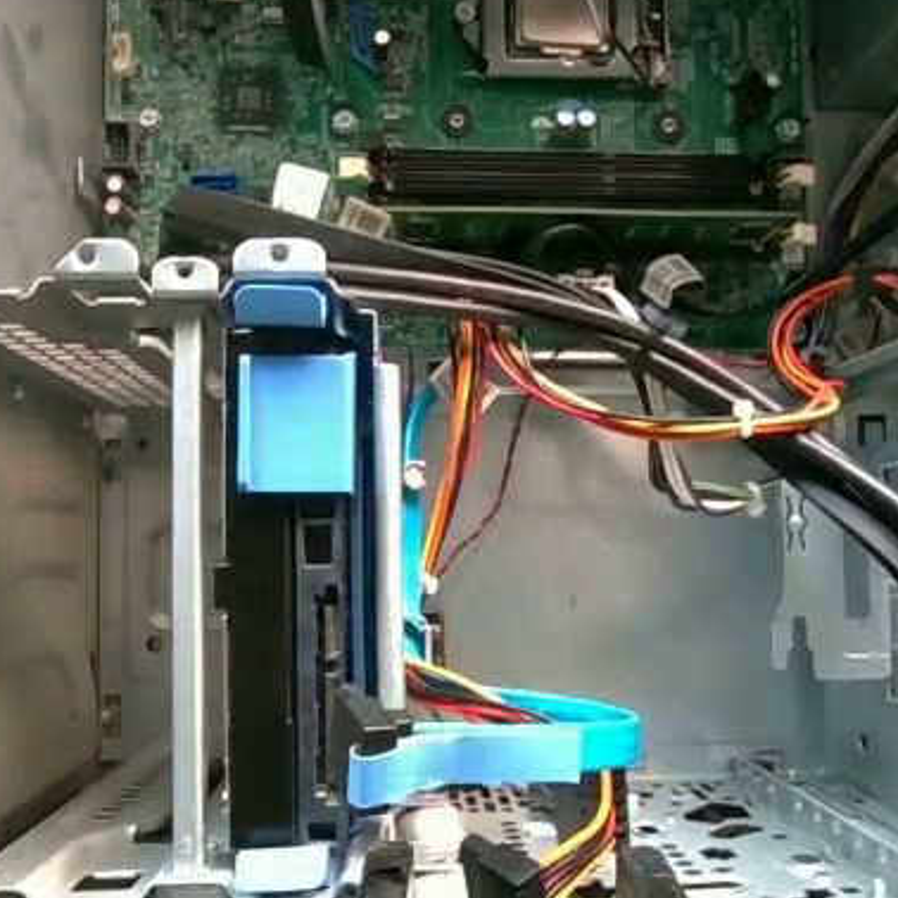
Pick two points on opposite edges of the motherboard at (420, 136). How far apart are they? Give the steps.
Real size: about 24.0 cm
Endpoints: (105, 136), (804, 136)
Apparent size = 804 - 105 = 699 px
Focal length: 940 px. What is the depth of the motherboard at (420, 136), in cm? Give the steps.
Distance from the camera = focal length * real size / apparent size = 940 * 24.0 / 699 = 32.3 cm
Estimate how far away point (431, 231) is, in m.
0.303
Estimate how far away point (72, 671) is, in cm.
28.6
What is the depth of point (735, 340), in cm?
32.9
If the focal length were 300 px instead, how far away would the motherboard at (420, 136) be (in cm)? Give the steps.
Distance from the camera = focal length * real size / apparent size = 300 * 24.0 / 699 = 10.3 cm
